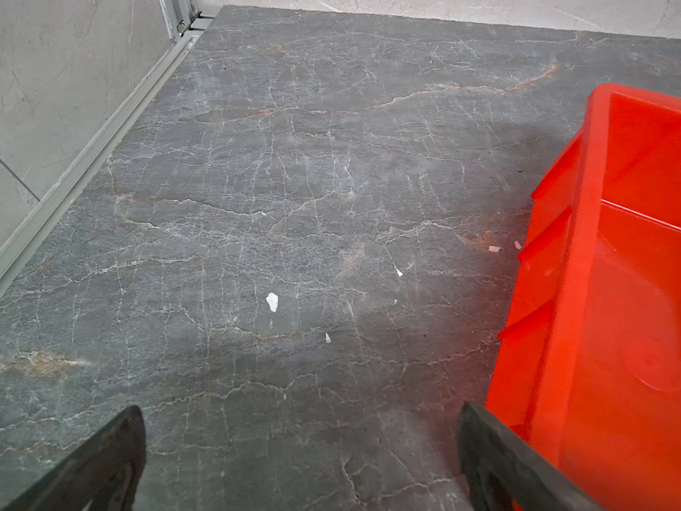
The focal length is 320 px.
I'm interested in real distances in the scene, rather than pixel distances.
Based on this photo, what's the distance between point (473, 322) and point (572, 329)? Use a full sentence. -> The vector from point (473, 322) to point (572, 329) has a length of 6.1 cm.
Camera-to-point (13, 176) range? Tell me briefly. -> The depth of point (13, 176) is 20.9 cm.
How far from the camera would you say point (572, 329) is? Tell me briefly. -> Along the camera's viewing axis, point (572, 329) is 11.1 cm out.
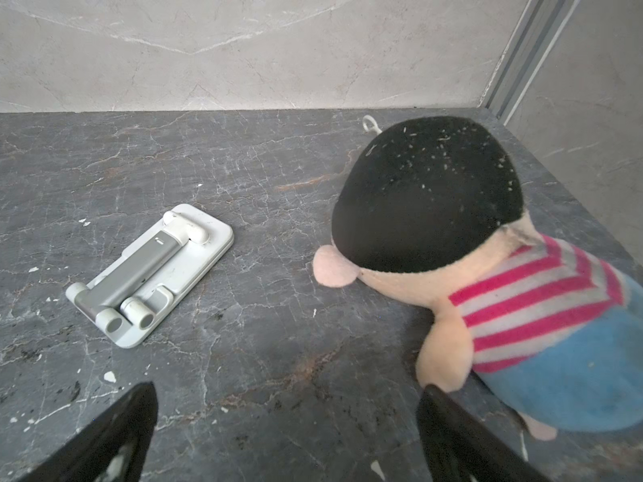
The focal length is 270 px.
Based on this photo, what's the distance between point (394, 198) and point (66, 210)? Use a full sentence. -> The vector from point (394, 198) to point (66, 210) has a length of 29.0 cm.
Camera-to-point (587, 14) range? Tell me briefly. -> The depth of point (587, 14) is 33.3 cm.
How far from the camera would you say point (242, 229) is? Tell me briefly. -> Along the camera's viewing axis, point (242, 229) is 22.7 cm out.
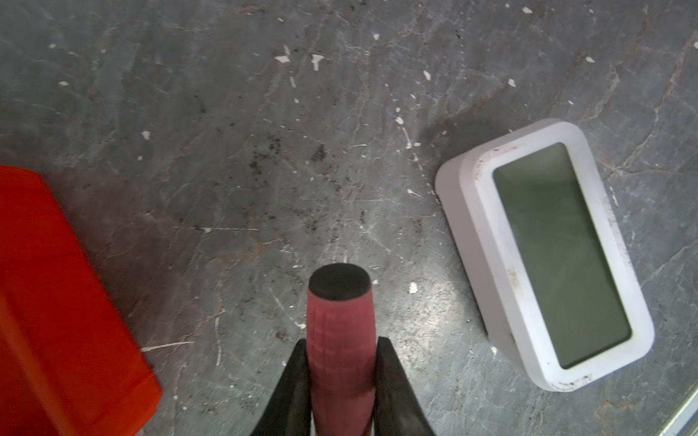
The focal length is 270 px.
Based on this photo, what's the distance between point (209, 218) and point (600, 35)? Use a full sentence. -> The vector from point (209, 218) to point (600, 35) has a length of 30.0 cm.
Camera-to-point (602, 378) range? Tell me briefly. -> The depth of point (602, 378) is 19.6 cm.
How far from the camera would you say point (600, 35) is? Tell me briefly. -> Along the camera's viewing axis, point (600, 35) is 18.5 cm out.
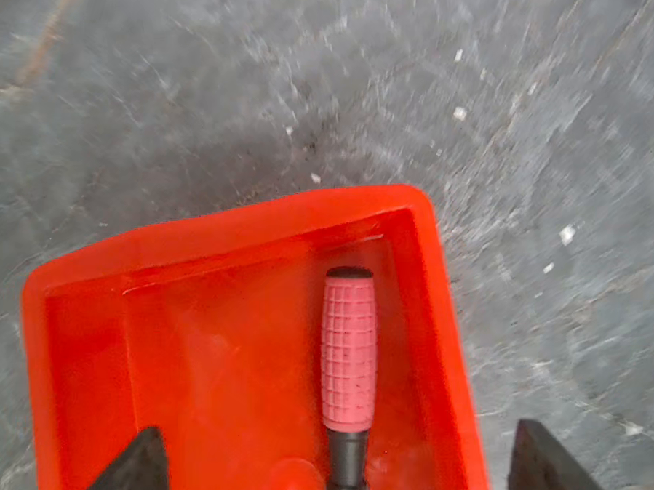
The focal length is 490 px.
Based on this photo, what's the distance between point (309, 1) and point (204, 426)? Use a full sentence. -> The vector from point (309, 1) to point (204, 426) has a length of 18.3 cm.
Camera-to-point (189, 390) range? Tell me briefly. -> The depth of point (189, 390) is 21.0 cm.
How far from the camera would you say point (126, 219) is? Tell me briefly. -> Along the camera's viewing axis, point (126, 219) is 22.0 cm out.
